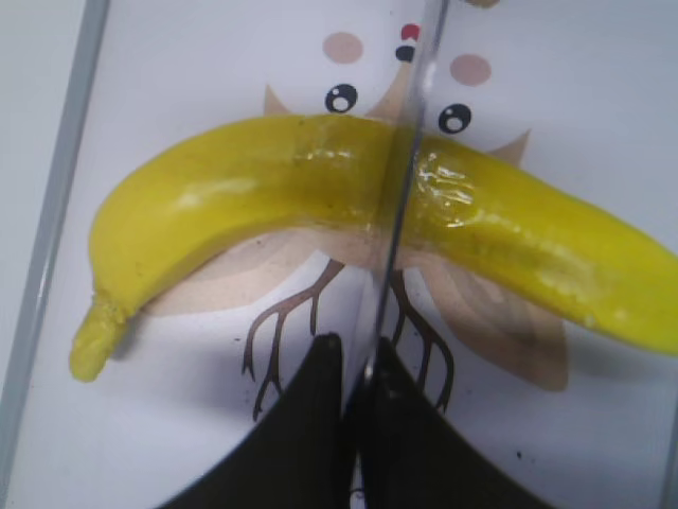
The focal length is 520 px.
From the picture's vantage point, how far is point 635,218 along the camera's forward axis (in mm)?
162

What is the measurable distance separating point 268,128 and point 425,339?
8.0cm

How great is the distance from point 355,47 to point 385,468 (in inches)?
4.91

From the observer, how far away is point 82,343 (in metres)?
0.141

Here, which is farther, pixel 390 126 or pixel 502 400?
pixel 502 400

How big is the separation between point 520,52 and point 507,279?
0.073m

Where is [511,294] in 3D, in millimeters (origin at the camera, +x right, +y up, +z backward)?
(52, -17, -162)

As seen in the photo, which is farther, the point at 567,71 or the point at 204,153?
the point at 567,71

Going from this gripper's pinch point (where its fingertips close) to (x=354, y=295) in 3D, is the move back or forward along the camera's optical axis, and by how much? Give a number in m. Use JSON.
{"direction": "forward", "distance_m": 0.041}

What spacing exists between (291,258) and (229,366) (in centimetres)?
3.9

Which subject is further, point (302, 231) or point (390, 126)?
point (302, 231)

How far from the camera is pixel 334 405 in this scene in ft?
0.292

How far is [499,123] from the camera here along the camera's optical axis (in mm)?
160

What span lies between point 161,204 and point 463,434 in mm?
113

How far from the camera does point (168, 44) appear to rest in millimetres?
159

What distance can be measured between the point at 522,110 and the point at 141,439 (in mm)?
156

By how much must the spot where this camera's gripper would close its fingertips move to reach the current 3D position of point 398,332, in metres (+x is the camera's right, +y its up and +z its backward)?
(0.015, 0.003, -0.041)

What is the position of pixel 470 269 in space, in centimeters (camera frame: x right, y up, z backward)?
(3.4, -0.8, -13.8)

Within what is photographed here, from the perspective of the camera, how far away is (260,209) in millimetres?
129

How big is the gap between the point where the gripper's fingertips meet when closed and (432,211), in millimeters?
46

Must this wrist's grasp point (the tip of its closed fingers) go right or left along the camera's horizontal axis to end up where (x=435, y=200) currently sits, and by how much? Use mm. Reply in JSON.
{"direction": "right", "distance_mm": 21}

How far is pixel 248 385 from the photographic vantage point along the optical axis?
0.533ft

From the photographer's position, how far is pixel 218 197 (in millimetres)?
128

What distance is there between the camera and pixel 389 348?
0.367 feet

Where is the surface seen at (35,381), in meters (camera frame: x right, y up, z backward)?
(-0.095, -0.044, -0.162)
